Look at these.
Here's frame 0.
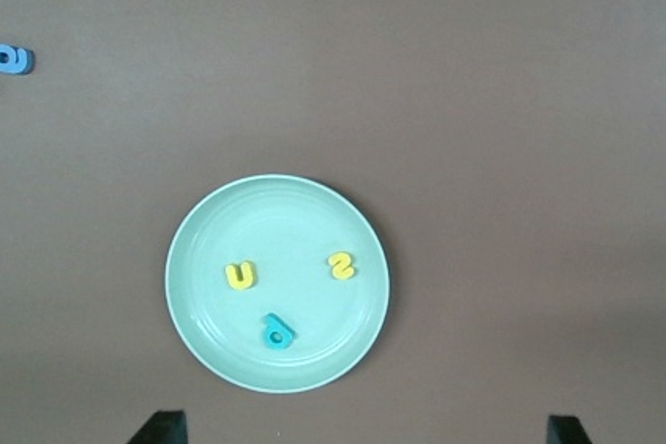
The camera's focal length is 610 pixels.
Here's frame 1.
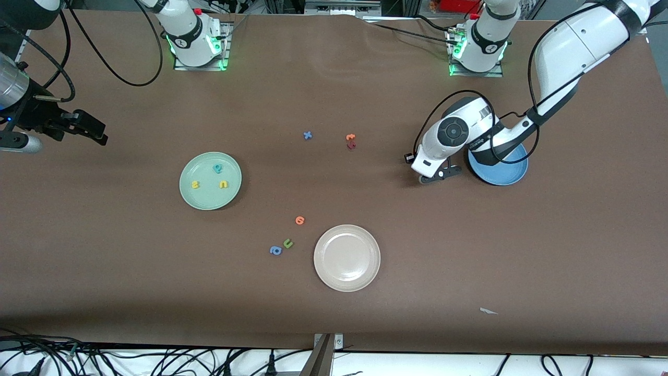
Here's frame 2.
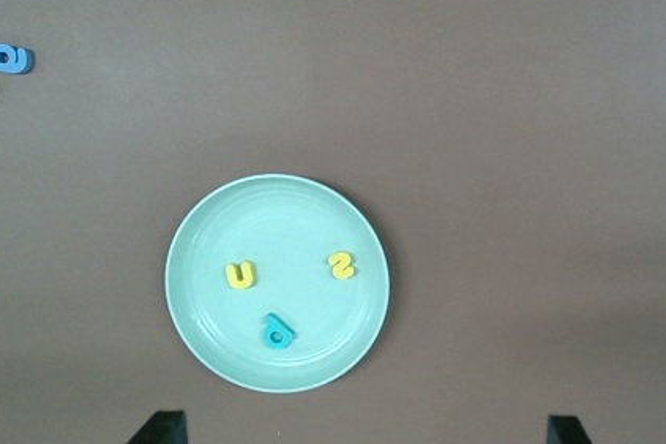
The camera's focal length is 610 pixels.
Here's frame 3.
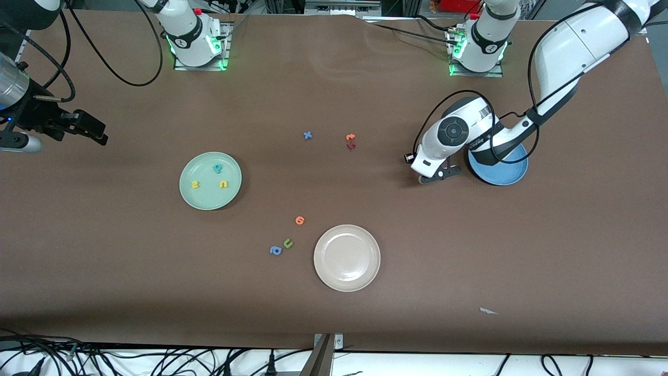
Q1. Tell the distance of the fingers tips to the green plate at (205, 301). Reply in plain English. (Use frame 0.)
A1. Distance from the fingertips to the green plate at (205, 301): 0.436 m.

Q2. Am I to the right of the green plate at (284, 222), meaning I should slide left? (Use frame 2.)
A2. Yes.

